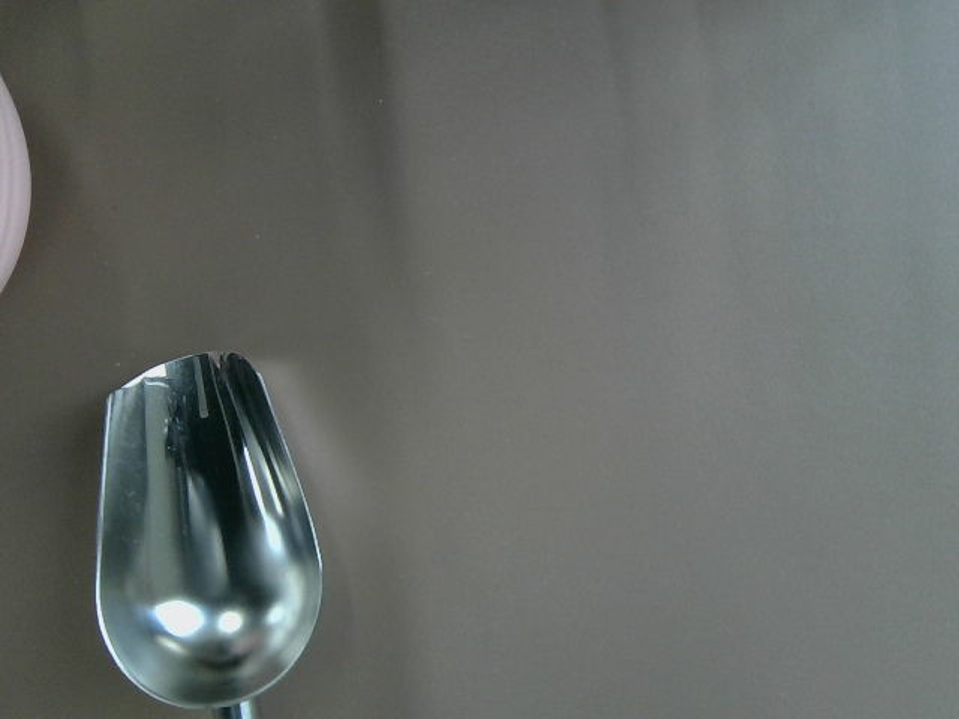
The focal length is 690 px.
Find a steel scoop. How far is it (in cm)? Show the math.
Pixel: (204, 539)
Endpoints: (96, 535), (315, 535)
Size in pixels = 315 - 96 = 219 px
Real size ~ 9.5 cm
Distance from the camera = focal length * real size / size in pixels = 690 * 9.5 / 219 = 29.9 cm
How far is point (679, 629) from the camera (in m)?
0.324
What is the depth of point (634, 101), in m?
0.309
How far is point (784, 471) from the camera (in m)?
0.319
